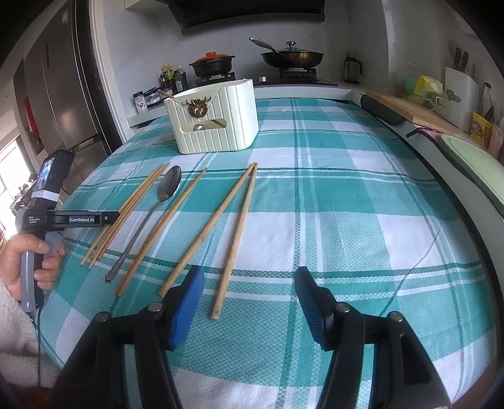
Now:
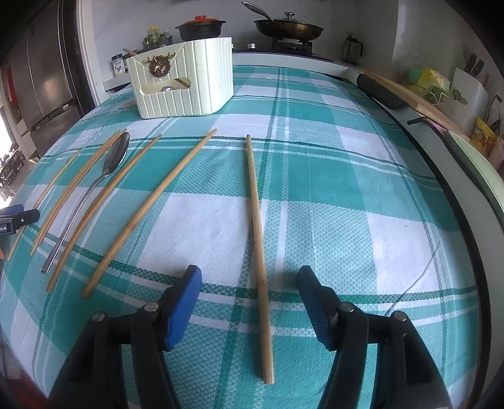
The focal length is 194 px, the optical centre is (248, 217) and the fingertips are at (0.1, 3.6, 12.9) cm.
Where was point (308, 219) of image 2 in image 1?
[335, 223]
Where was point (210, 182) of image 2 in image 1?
[259, 203]
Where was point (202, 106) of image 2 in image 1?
[237, 143]
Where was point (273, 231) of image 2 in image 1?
[311, 233]
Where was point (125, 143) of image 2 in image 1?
[178, 175]
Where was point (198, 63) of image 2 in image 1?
[231, 106]
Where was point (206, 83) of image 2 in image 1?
[239, 123]
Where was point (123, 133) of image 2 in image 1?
[173, 167]
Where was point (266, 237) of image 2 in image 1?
[307, 237]
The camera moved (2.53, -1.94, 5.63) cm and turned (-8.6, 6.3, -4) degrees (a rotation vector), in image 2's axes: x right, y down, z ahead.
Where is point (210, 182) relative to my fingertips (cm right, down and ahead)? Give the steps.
Match in image 1: (259, 203)
Lens distortion: small
With the camera's turn undone = (259, 203) rotated by (8.6, -6.3, 4) degrees = (240, 173)
Parallax in x = 240 - 210 = 30 px
Pixels from centre = 240 - 248 = -8 px
Depth = (focal length * move right - pixels from centre * move ahead) / parallax = (194 * 2.53 - (-8) * 5.63) / 30 = (490.82 - (-45.04)) / 30 = 535.86 / 30 = 17.9 cm
Right of the camera ≈ -3.6 cm
Down from the camera ≈ -3.4 cm
From the fingertips = (right, down, depth) - fingertips = (-3.6, -3.4, 17.9) - (0.1, 3.6, 12.9) = (-3.7, -7.0, 5.0) cm
Between the fingers? no
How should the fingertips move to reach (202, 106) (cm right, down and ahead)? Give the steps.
Match in image 1: (237, 143)
Lens distortion: too large to triangulate
Depth by eye ≈ 25.3 cm
Right of the camera ≈ -7.0 cm
Down from the camera ≈ -16.8 cm
From the fingertips = (right, down, depth) - fingertips = (-7.0, -16.8, 25.3) - (0.1, 3.6, 12.9) = (-7.1, -20.4, 12.4) cm
Between the fingers? no
